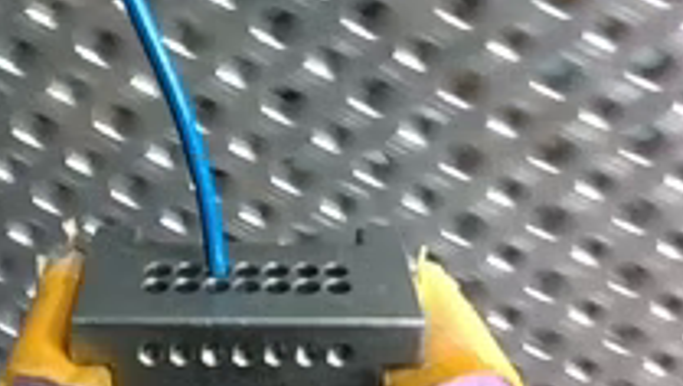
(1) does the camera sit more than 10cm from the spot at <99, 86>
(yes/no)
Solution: yes
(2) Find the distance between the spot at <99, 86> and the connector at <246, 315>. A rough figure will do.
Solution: 12cm
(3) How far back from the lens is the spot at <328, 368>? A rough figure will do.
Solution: 12cm
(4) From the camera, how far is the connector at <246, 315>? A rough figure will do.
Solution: 11cm
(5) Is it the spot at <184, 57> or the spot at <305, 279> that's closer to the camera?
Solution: the spot at <305, 279>
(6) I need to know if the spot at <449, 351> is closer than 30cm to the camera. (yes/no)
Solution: yes
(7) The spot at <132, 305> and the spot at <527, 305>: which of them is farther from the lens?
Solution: the spot at <527, 305>
